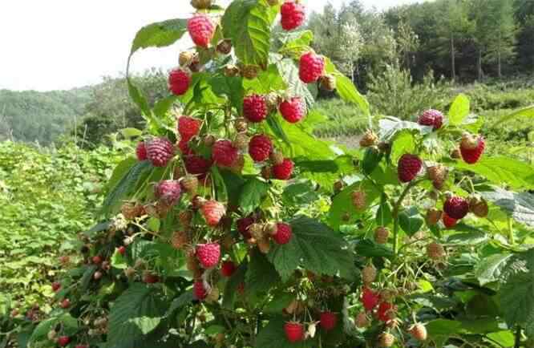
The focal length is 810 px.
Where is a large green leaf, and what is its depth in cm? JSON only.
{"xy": [313, 251], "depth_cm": 58.9}
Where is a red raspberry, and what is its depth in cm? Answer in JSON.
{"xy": [200, 30], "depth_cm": 53.0}
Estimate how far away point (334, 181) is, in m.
0.666
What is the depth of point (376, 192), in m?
0.621
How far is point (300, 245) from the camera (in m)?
0.589
